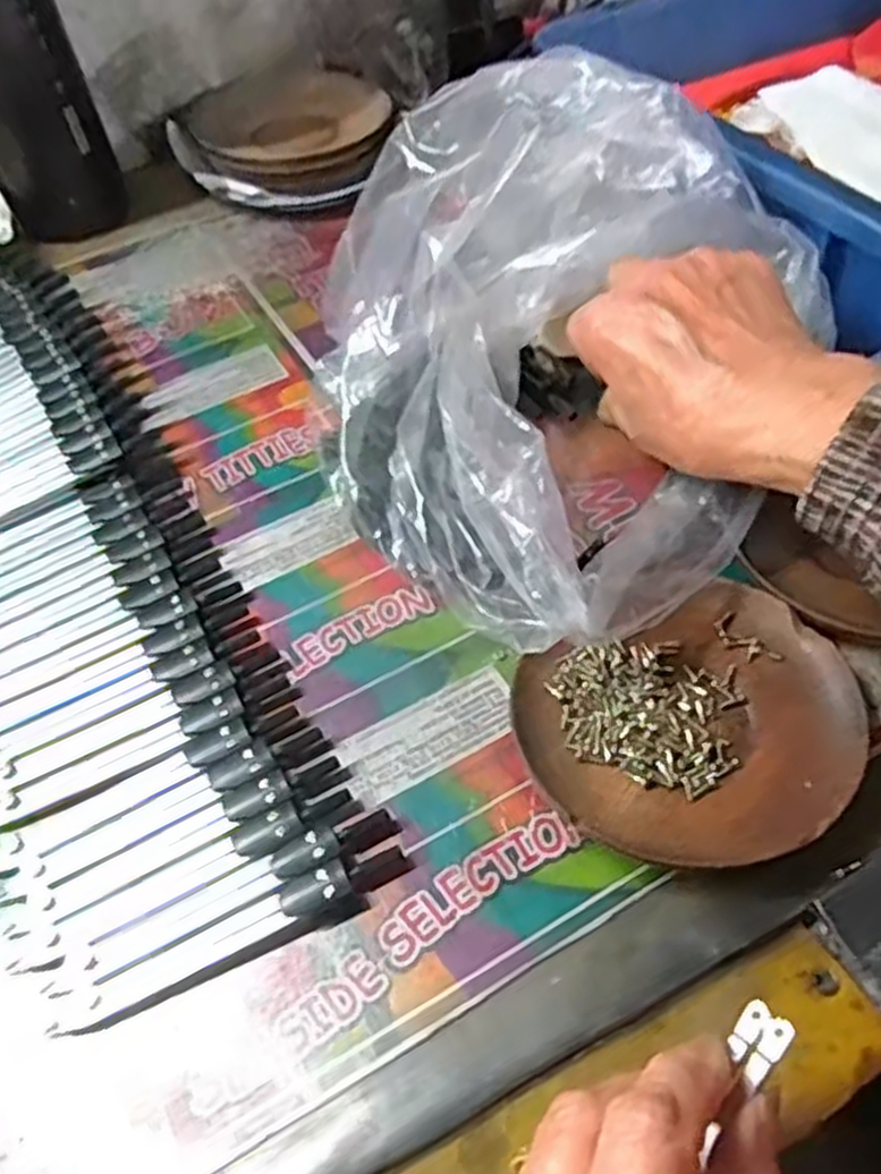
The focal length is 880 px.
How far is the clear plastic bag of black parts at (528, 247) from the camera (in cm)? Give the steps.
Endpoints: (578, 49), (578, 642)
Actual span ≈ 23.3 cm
Span in the image = 642 - 49 = 593 px
Depth = focal length * actual span / span in the image = 880 * 23.3 / 593 = 34.6 cm
